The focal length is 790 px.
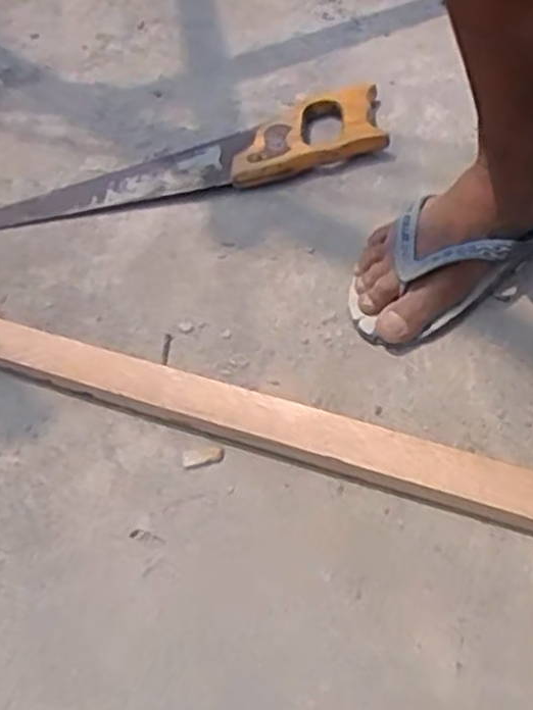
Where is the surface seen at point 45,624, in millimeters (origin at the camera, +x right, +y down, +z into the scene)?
(-132, 163, 520)

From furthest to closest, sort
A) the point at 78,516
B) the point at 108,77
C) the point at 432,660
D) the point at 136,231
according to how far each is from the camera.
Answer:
the point at 108,77, the point at 136,231, the point at 78,516, the point at 432,660

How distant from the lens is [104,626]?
1.675 ft

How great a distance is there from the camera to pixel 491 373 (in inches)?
22.60

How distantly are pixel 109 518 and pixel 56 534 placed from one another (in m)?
0.035

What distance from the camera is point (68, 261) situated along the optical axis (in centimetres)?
71.7

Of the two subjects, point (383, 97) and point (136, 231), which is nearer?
point (136, 231)

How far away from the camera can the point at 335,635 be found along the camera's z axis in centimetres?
48.1

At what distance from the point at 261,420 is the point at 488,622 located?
0.197 meters

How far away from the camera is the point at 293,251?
0.690m

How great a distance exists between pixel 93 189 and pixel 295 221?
198mm

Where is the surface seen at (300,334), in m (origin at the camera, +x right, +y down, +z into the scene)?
(0.029, -0.018, 0.633)

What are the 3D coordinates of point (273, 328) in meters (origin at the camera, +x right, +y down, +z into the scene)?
(0.007, -0.022, 0.640)

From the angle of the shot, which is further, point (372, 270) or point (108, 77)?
point (108, 77)

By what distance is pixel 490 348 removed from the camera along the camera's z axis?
589 millimetres

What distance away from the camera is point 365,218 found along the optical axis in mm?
699

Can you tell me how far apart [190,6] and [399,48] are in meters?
0.283

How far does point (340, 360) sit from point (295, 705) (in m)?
0.246

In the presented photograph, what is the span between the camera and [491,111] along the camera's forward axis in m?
0.550

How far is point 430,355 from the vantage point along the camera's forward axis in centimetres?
59.3

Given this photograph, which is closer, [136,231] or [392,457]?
[392,457]

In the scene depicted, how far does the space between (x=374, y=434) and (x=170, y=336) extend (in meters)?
0.198

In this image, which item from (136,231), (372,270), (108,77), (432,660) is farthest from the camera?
(108,77)
